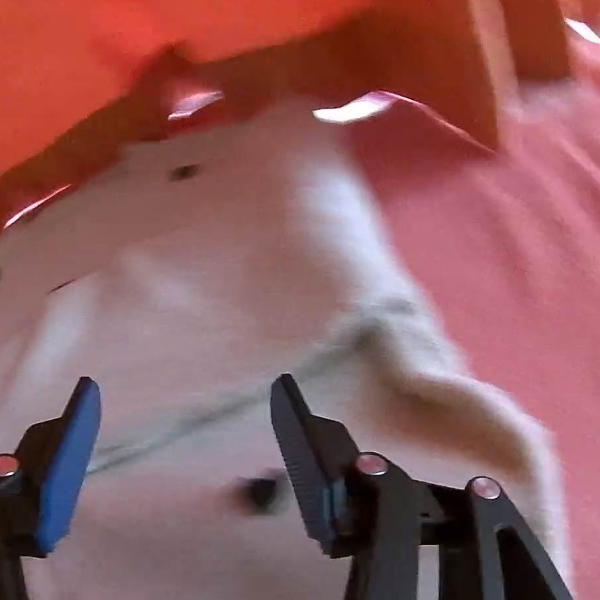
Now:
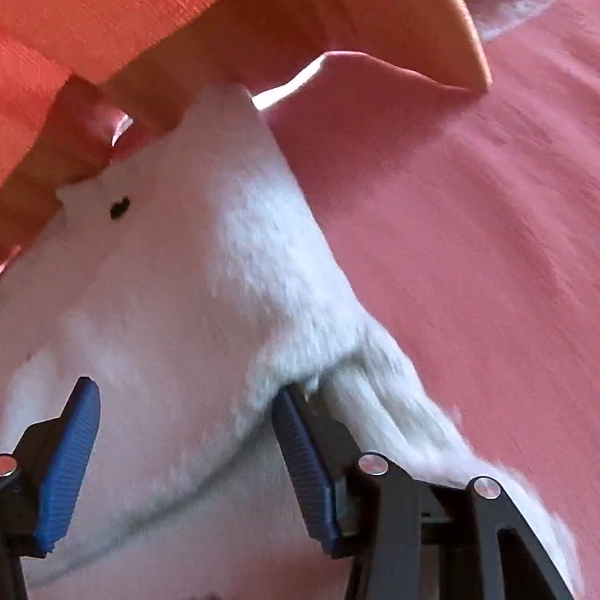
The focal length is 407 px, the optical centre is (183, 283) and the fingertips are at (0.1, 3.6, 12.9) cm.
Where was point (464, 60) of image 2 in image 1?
[498, 129]
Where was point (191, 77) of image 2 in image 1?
[276, 83]
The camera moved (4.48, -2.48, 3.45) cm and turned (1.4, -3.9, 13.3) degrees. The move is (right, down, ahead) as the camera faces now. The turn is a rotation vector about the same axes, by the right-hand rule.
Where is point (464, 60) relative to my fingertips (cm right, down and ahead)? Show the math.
Match in image 1: (498, 129)
Lens distortion: too large to triangulate
Estimated depth ≈ 13.7 cm
Right of the camera ≈ 13.5 cm
Down from the camera ≈ -10.7 cm
From the fingertips = (right, down, depth) - fingertips = (13.5, -10.7, 13.7) - (0.1, 3.6, 12.9) = (13.4, -14.3, 0.8) cm
Would closing now pinch that exact spot? no
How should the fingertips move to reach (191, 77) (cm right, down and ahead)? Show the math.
Match in image 1: (276, 83)
Lens distortion: large, but it has little effect on this depth
With the camera's turn undone = (276, 83) rotated by (-1.4, 3.9, -13.3) degrees = (256, 73)
Disparity in x = 256 - 191 = 65 px
Pixels from centre = 256 - 183 = 73 px
Depth = (focal length × move right - pixels from centre × move ahead) / disparity = (407 × 4.48 - 73 × 3.45) / 65 = (1823.36 - 251.85) / 65 = 1571.51 / 65 = 24.2 cm
Right of the camera ≈ 0.5 cm
Down from the camera ≈ -13.5 cm
From the fingertips = (right, down, depth) - fingertips = (0.5, -13.5, 24.2) - (0.1, 3.6, 12.9) = (0.4, -17.1, 11.3) cm
Would closing now pinch that exact spot? no
